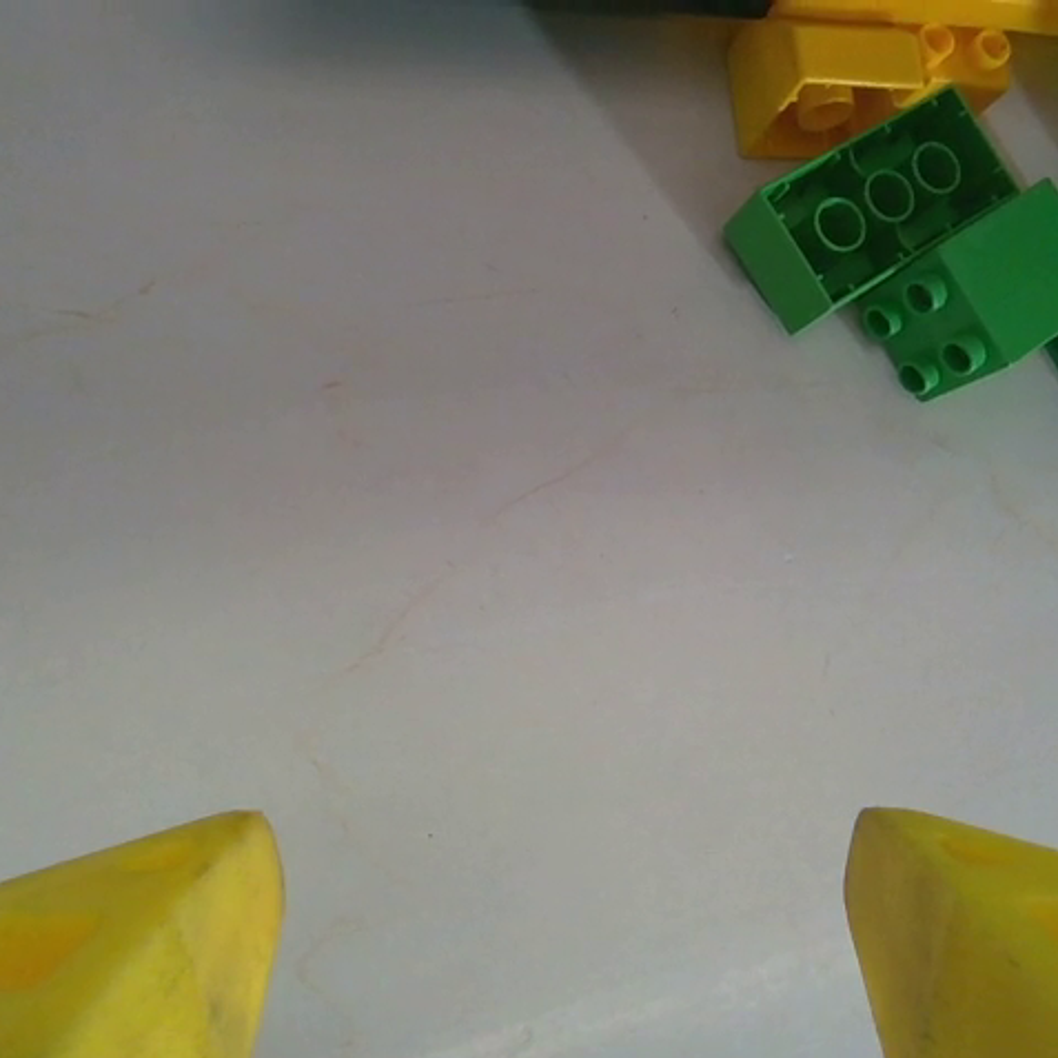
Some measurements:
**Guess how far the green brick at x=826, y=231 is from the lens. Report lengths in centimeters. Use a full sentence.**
In camera coordinates, the green brick at x=826, y=231 has a depth of 20.0 centimeters.

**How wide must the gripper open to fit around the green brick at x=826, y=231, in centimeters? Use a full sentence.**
In reality, the green brick at x=826, y=231 is 3.1 centimeters wide.

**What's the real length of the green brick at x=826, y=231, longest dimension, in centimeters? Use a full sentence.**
The longest side of the green brick at x=826, y=231 is approximately 6.7 centimeters.

